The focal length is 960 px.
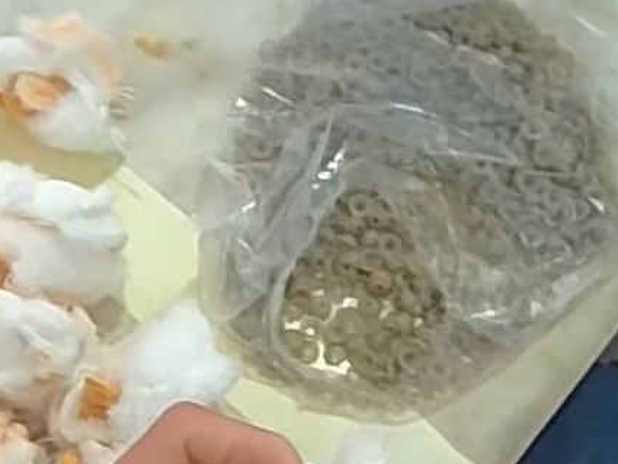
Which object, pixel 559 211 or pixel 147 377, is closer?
pixel 147 377

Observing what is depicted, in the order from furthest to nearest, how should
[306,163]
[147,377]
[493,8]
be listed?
[493,8] > [306,163] > [147,377]

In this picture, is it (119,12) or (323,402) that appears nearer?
(323,402)

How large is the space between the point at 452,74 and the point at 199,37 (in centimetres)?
10.9

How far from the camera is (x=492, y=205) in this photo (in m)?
0.374

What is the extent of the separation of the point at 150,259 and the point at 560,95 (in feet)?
0.565

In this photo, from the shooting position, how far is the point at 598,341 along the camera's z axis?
1.210 feet

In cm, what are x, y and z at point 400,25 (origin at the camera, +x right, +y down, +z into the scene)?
(3.6, -8.2, 38.7)

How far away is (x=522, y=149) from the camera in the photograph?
1.239 feet

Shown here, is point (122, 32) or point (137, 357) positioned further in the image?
point (122, 32)

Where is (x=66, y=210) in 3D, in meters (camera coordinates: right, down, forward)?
(-0.081, -0.007, 0.318)

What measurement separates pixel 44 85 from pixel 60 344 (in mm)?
110

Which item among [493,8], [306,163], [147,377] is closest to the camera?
[147,377]

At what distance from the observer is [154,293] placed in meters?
0.367

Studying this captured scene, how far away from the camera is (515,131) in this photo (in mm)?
379

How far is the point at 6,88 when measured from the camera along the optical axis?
36.8 centimetres

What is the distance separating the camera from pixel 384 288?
1.204ft

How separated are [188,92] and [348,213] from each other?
0.088m

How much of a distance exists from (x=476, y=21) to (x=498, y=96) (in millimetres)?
34

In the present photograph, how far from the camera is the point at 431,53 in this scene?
0.386 meters

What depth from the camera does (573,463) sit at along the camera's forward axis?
41.7 centimetres

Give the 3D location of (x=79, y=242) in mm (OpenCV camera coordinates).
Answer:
(-76, 3, 315)
